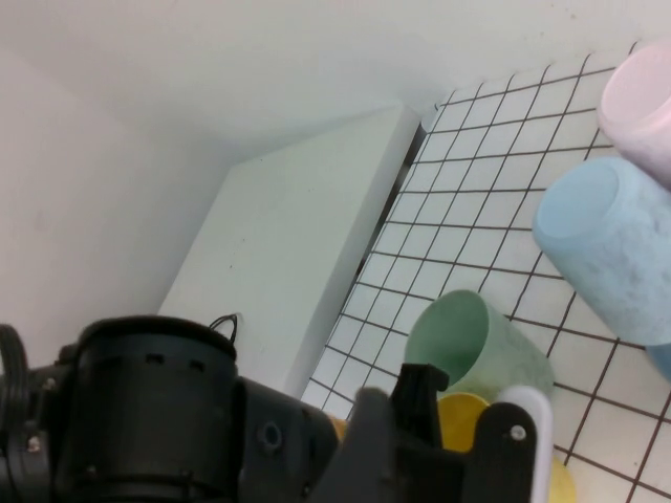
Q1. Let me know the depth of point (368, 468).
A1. 8.6 cm

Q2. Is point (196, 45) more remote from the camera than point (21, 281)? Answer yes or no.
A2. No

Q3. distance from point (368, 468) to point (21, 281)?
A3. 126.1 cm

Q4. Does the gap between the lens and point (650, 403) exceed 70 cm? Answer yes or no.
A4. No

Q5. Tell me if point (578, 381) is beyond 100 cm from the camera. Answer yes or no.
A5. No

